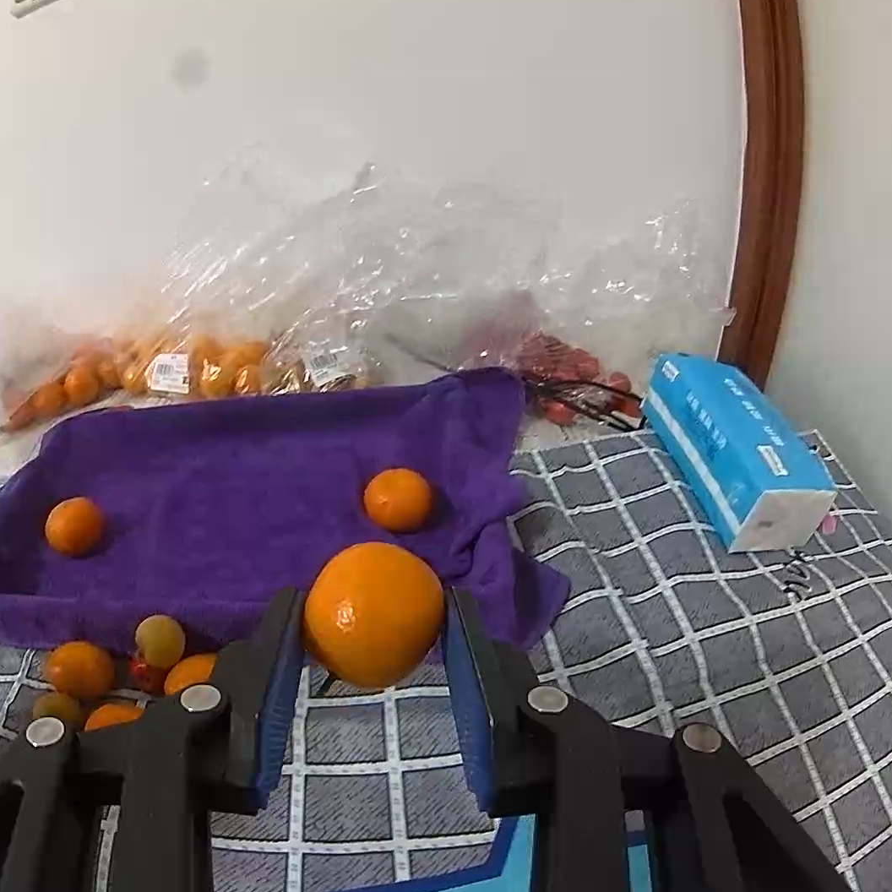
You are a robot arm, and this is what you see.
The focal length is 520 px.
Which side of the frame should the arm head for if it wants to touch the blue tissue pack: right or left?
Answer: right
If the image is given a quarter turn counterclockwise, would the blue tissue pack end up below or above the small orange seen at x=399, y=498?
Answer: above
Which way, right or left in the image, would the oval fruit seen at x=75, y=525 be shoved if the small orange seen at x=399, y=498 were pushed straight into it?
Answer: left
